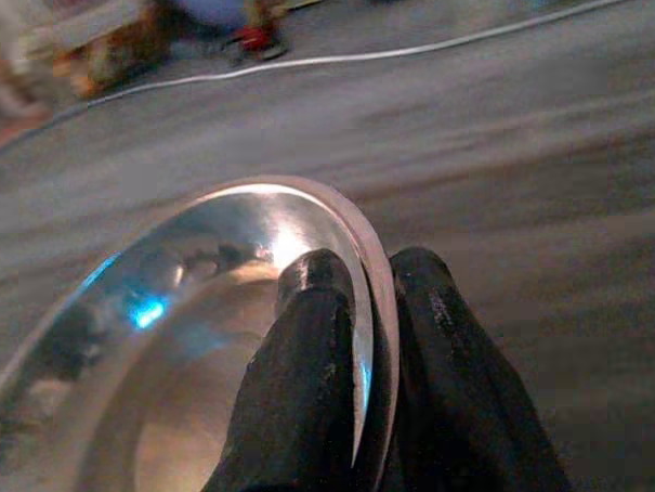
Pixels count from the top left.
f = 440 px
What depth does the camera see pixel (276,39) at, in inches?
roughly 15.6 in

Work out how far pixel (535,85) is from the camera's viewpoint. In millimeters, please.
roughly 212 mm

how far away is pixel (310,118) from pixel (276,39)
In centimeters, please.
roughly 17.7 cm

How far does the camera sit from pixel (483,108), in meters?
roughly 0.211 m

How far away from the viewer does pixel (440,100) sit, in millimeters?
roughly 229 mm

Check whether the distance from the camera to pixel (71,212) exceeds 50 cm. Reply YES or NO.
NO

